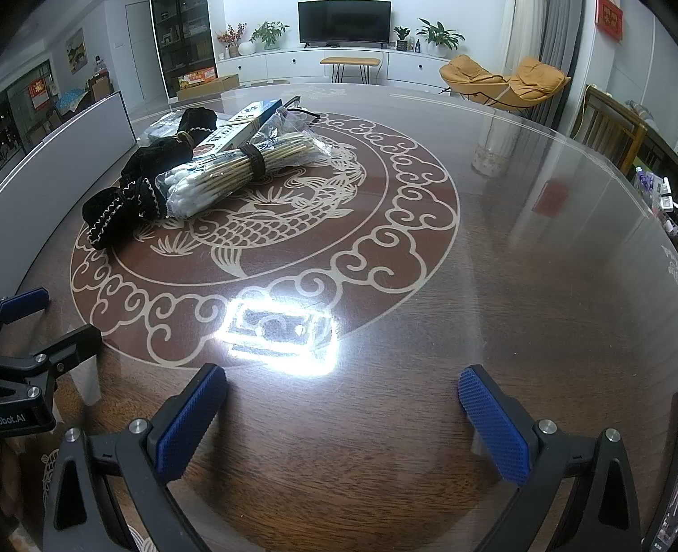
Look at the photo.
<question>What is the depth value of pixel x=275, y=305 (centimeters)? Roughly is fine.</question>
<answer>14 centimeters.</answer>
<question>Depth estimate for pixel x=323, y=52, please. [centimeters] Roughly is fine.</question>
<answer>I'd estimate 198 centimeters.</answer>
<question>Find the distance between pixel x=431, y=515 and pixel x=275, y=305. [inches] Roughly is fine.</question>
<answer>Estimated: 5 inches.</answer>
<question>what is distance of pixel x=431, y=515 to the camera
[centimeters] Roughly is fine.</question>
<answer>The depth is 7 centimeters.</answer>
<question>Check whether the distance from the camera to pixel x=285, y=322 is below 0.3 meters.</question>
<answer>yes</answer>
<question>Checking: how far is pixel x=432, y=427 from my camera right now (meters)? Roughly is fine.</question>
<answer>The depth is 0.10 meters.</answer>
